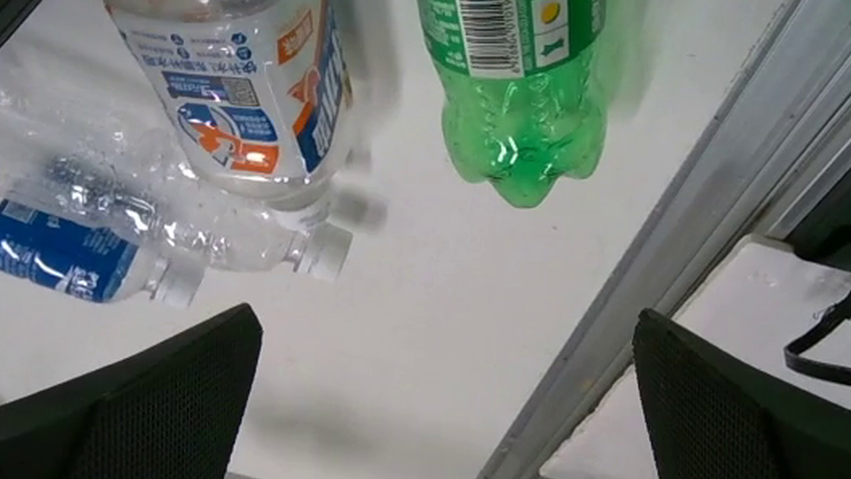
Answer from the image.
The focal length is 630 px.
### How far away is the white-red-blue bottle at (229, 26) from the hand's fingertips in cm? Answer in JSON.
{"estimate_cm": 12.0}

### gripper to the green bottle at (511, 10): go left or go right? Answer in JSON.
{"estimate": "right"}

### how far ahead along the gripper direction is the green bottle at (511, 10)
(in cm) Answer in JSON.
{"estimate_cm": 7.9}

